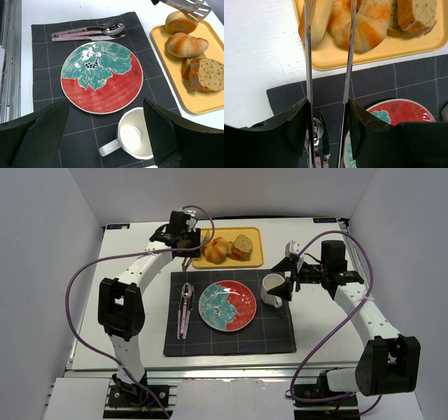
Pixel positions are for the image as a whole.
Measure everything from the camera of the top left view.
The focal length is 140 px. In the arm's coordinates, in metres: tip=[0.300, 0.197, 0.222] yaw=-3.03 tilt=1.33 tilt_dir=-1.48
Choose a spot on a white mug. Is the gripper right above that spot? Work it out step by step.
White mug: at (134, 134)
Where the gripper would land: (104, 128)
Offset right in the picture ~ 0.072 m
Offset up in the picture ~ -0.015 m
Picture right, in the arm's axes = (cos(yaw), sin(yaw)) = (cos(-3.03), sin(-3.03)) = (-0.994, -0.111)
Picture up, in the arm's axes = (-sin(yaw), cos(yaw)) = (0.111, -0.994)
Move = offset right * picture right + offset up * picture up = 0.072 * (-0.994, -0.111) + (-0.015) * (0.111, -0.994) = (-0.073, 0.007) m
New position = tip + move = (0.300, 0.197) + (-0.073, 0.007) = (0.227, 0.204) m
Distance to move = sqrt((-0.073)**2 + 0.007**2) = 0.073 m
Lined up (within 0.02 m)? 0.073 >= 0.02, so no
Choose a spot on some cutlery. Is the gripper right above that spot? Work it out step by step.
Cutlery: at (89, 33)
Where the gripper would land: (104, 128)
Offset right in the picture ~ -0.057 m
Offset up in the picture ~ 0.292 m
Picture right, in the arm's axes = (cos(yaw), sin(yaw)) = (cos(-3.03), sin(-3.03)) = (-0.994, -0.111)
Picture up, in the arm's axes = (-sin(yaw), cos(yaw)) = (0.111, -0.994)
Move = offset right * picture right + offset up * picture up = -0.057 * (-0.994, -0.111) + 0.292 * (0.111, -0.994) = (0.089, -0.284) m
New position = tip + move = (0.300, 0.197) + (0.089, -0.284) = (0.389, -0.087) m
Distance to move = sqrt(0.089**2 + (-0.284)**2) = 0.298 m
Lined up (within 0.02 m)? 0.298 >= 0.02, so no
